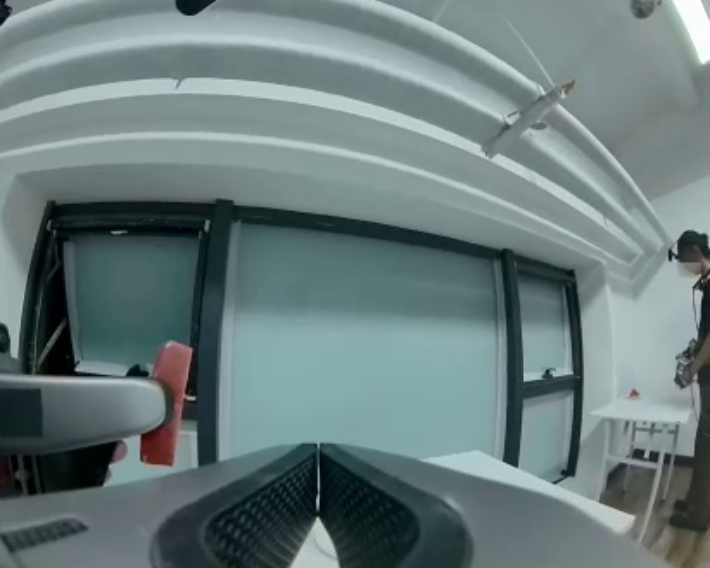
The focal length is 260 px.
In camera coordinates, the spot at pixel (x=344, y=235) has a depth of 1.25 metres.
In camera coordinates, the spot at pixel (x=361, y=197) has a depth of 1.05 metres.
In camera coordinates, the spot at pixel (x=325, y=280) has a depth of 1.16 metres.
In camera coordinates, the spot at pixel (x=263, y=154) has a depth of 0.84 metres.
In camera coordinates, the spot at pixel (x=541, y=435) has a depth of 1.51 metres.
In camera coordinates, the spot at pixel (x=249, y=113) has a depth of 0.80 metres.
